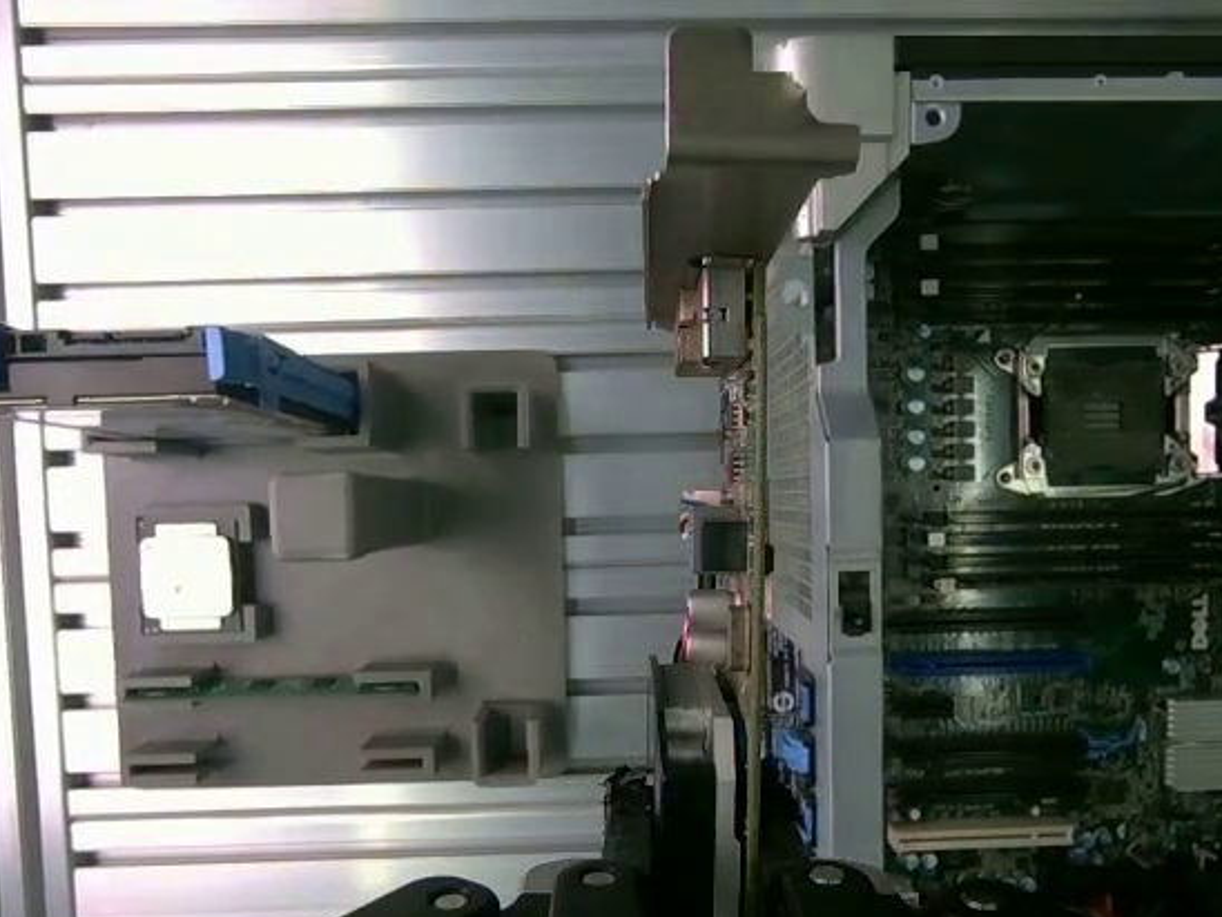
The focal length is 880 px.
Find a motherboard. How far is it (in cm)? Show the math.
Position in the image: (1129, 489)
Edge pixels: (1121, 224), (1121, 864)
Span in the image = 864 − 224 = 640 px
Actual span ≈ 30.5 cm
Depth = focal length × actual span ÷ span in the image = 880 × 30.5 ÷ 640 = 41.9 cm
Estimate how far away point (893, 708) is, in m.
0.42
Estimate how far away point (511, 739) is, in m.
0.41
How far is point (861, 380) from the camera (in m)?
0.28
